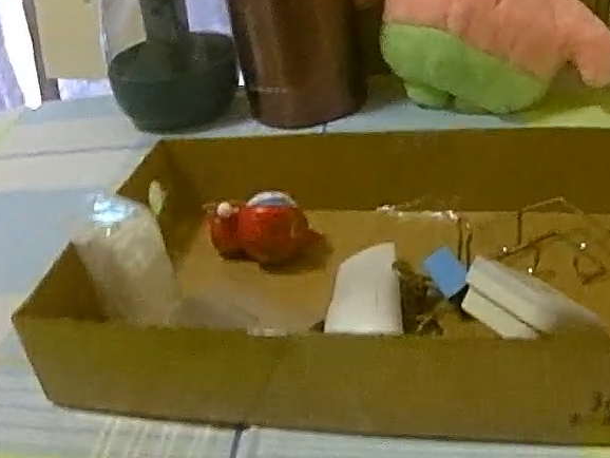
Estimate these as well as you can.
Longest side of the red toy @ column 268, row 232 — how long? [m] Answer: 0.065 m
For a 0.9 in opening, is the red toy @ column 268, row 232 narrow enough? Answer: Nope
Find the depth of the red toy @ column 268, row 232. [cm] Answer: 48.8 cm
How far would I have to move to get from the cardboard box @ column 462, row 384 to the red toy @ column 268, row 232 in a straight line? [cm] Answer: 18.8 cm
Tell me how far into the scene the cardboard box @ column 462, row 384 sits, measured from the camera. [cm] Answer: 34.6 cm
